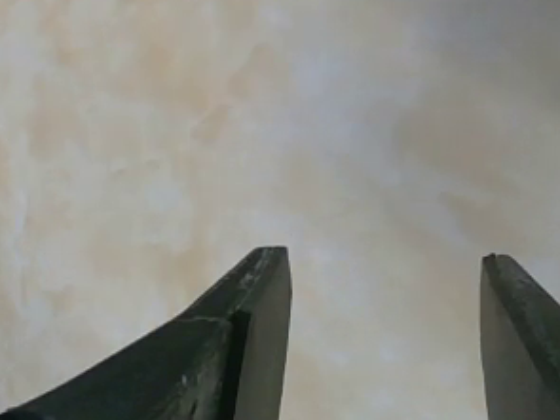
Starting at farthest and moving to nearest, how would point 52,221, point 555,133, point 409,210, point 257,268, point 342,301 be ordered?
1. point 52,221
2. point 342,301
3. point 409,210
4. point 555,133
5. point 257,268

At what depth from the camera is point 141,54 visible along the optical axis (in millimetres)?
239

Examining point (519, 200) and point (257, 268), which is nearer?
point (257, 268)

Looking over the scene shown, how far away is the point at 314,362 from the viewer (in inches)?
9.43

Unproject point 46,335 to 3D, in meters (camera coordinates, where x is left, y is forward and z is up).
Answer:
(0.087, 0.327, -0.047)

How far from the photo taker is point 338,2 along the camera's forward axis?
0.624 feet

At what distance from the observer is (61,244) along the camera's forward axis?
298mm

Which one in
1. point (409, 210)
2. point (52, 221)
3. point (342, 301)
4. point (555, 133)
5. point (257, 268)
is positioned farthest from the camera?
point (52, 221)

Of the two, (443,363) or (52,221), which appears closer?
(443,363)

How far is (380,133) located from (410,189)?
0.050ft

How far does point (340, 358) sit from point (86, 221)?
0.104 m

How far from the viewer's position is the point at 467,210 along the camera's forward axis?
188mm

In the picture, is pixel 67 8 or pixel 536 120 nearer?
pixel 536 120

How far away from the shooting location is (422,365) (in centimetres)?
21.5

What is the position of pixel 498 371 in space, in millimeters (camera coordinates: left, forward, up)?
(-33, 121, -24)

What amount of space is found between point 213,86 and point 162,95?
0.021m

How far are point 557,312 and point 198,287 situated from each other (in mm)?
164

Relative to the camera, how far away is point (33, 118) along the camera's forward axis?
282 millimetres

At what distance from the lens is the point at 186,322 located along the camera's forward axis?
0.360 feet

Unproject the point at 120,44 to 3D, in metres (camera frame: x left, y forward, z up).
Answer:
(0.045, 0.242, 0.048)

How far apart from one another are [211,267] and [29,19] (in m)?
0.097

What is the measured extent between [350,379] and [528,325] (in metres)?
0.134

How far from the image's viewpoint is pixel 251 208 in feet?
0.764
